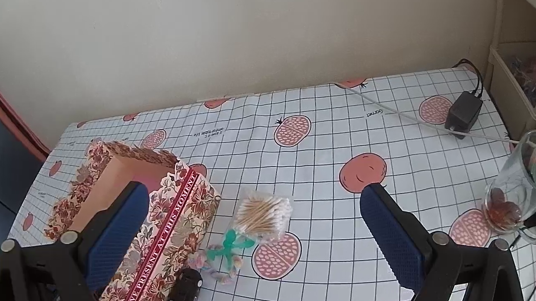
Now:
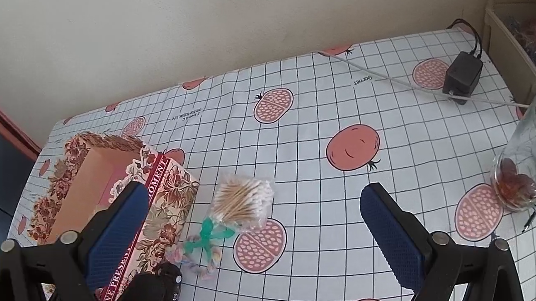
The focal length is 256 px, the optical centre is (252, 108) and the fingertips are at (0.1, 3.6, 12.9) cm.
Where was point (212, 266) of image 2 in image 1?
[234, 272]
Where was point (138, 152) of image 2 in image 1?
[169, 165]
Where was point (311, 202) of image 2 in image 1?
[325, 219]
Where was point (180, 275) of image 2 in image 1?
[201, 280]
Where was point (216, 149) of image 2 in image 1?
[238, 167]
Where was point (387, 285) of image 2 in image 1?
[387, 292]
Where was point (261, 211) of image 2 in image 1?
[281, 225]
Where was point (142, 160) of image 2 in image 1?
[176, 174]
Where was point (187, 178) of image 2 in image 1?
[211, 192]
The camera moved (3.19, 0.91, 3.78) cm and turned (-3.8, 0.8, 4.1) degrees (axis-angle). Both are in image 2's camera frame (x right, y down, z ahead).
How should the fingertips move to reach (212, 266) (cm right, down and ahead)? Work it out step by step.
Same point in image 1: (234, 272)
Lens distortion: too large to triangulate
Estimated depth ≈ 26.8 cm
Right of the camera ≈ -4.9 cm
Down from the camera ≈ 19.4 cm
Offset = (right, down, depth) − fingertips = (-4.9, 19.4, 26.8) − (0.1, 3.6, 12.9) = (-5.0, 15.8, 13.9) cm
Is that point where the fingertips would close? no
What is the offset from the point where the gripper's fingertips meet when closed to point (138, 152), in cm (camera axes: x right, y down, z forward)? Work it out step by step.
Same point in image 1: (169, 165)
Lens distortion: too large to triangulate
Estimated depth ≈ 33.7 cm
Right of the camera ≈ -16.4 cm
Down from the camera ≈ 6.2 cm
Offset = (right, down, depth) − fingertips = (-16.4, 6.2, 33.7) − (0.1, 3.6, 12.9) = (-16.5, 2.6, 20.8) cm
Is that point where the fingertips would close? no
